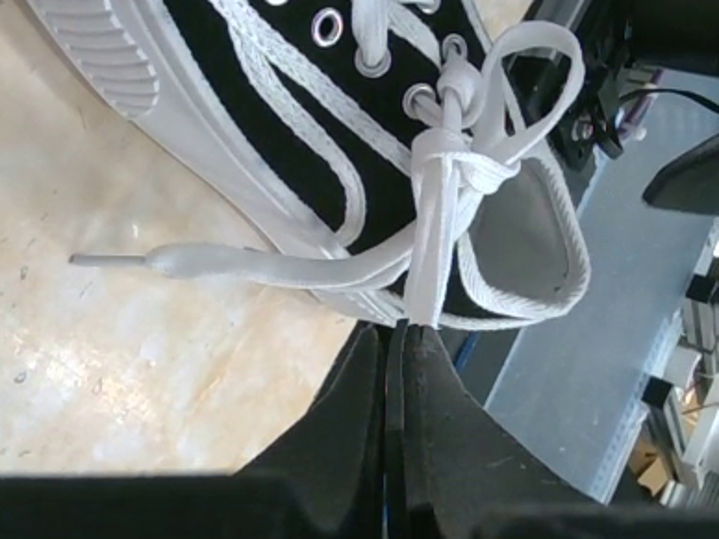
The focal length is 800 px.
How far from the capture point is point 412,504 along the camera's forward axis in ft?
0.243

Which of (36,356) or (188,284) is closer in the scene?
(36,356)

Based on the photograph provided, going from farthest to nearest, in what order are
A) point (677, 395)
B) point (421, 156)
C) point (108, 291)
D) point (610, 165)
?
1. point (677, 395)
2. point (610, 165)
3. point (108, 291)
4. point (421, 156)

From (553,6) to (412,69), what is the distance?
0.753ft

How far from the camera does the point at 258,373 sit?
292 mm

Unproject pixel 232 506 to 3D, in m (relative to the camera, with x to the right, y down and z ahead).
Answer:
(-0.005, 0.010, 0.034)

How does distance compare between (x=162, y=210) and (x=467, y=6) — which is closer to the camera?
(x=467, y=6)

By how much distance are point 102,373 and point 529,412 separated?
0.363m

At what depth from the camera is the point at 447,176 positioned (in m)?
0.178

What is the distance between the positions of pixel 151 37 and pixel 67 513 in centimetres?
15.2

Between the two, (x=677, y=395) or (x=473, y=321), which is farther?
(x=677, y=395)

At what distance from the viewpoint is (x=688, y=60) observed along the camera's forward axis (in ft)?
1.399

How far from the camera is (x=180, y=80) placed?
18.0 centimetres

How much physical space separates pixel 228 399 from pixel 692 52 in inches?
12.18

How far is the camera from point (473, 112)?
19.7 centimetres

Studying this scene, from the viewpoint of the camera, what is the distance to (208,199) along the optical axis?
245mm

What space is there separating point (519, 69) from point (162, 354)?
0.228 metres

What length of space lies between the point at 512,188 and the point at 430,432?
0.173m

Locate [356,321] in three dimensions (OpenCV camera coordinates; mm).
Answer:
(-1, 21, 336)

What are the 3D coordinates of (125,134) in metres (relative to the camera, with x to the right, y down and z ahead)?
(-0.061, -0.036, 0.213)

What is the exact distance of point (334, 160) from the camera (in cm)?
20.4

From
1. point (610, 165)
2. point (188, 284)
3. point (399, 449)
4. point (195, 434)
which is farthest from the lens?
point (610, 165)

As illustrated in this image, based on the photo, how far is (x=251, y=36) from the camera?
0.577 ft
